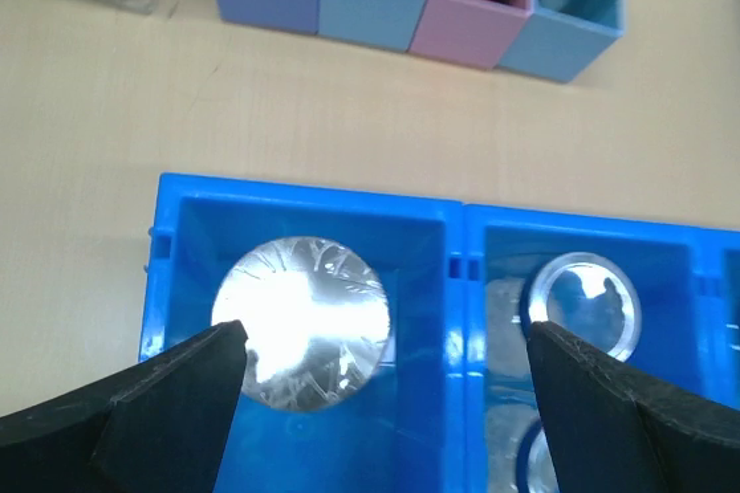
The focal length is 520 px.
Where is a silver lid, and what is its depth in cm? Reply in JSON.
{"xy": [310, 304], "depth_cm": 19.8}
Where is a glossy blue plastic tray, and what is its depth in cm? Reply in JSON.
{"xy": [360, 492], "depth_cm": 33.5}
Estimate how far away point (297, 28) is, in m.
0.387
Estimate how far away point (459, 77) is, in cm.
41.9
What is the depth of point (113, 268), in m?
0.332
